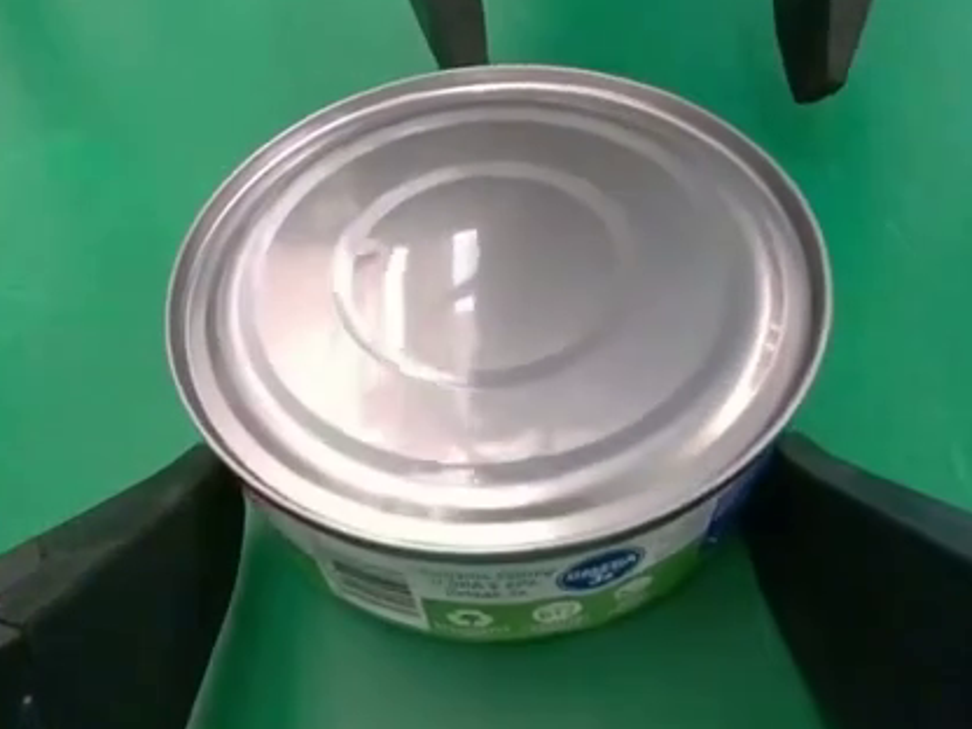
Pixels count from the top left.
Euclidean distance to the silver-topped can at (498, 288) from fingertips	1.3 in.
